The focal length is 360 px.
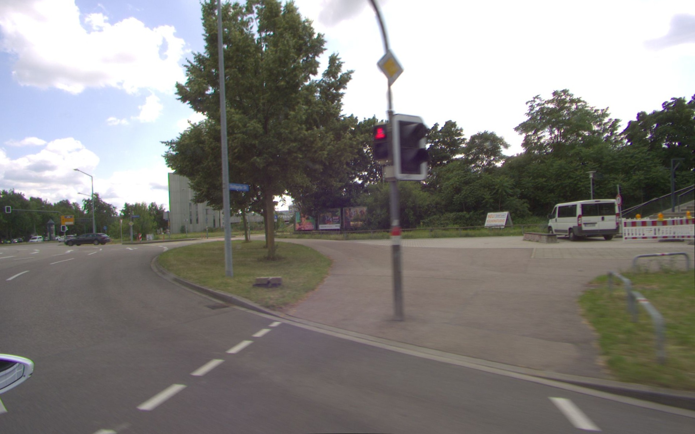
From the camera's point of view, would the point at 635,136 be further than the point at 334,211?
No

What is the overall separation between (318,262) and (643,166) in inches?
1449

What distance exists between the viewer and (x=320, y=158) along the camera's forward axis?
13588 millimetres

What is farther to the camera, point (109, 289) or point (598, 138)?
point (598, 138)

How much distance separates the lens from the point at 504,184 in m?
38.2

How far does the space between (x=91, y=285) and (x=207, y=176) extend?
8336 millimetres

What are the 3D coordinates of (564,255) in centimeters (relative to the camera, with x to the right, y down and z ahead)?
(798, 114, 1312)

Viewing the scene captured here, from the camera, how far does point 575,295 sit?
6.88 m

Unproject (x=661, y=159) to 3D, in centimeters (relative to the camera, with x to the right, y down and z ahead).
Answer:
(3050, -600, 3453)

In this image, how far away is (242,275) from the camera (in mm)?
11203

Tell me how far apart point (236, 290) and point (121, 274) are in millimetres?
6711

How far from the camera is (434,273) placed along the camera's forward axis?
10.2 metres

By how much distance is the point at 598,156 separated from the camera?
3822cm

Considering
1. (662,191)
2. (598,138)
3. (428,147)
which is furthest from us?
(598,138)

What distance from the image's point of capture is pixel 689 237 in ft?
51.6

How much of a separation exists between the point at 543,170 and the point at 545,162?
3.65 metres

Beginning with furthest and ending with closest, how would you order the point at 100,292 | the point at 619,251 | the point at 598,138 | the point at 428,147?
the point at 598,138 > the point at 619,251 > the point at 100,292 > the point at 428,147

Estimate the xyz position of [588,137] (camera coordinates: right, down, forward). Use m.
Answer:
(27.09, -9.37, 40.05)

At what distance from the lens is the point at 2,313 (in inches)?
269

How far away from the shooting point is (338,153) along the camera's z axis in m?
14.5

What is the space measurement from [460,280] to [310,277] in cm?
414

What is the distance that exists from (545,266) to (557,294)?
413cm

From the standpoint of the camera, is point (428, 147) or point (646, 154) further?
point (646, 154)
